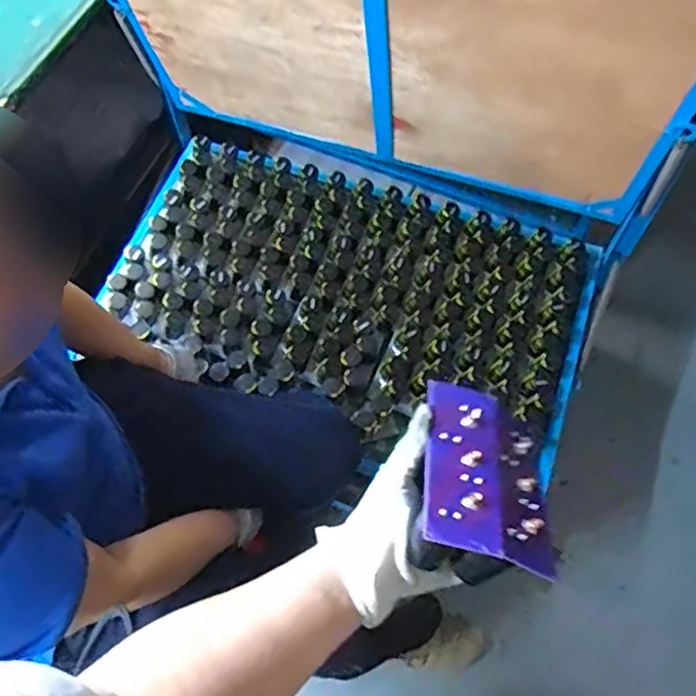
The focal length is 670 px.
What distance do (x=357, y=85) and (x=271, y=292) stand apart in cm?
37.5

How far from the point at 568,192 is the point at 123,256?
78.9 cm

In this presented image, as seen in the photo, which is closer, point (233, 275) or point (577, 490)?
point (233, 275)

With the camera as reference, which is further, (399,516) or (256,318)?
(256,318)

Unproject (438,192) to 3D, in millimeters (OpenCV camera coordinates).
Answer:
(174, -299, 1283)

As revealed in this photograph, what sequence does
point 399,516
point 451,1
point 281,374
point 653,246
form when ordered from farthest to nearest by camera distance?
point 653,246
point 281,374
point 451,1
point 399,516

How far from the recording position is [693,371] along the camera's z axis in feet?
5.37

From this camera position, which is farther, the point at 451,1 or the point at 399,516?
the point at 451,1

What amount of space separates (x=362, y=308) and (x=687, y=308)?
95.2 cm

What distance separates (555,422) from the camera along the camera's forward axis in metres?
1.08

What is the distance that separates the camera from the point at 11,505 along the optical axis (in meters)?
0.51

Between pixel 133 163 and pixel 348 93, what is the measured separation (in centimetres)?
70.1

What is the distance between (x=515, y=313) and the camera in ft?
3.81

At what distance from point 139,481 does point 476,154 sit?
0.74 metres

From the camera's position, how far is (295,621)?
16.37 inches

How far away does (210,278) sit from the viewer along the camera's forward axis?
120.1cm

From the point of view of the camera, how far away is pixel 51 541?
1.750 ft

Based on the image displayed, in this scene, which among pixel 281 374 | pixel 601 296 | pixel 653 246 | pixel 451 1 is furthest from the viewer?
pixel 653 246

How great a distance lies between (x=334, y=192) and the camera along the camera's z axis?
1287mm

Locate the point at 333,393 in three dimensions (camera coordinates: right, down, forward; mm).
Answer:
(-24, 75, 1094)

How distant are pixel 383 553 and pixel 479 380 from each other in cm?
67.8

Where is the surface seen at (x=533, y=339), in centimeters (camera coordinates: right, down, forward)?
(31.5, -1.5, 113.5)

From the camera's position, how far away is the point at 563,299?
115.8cm
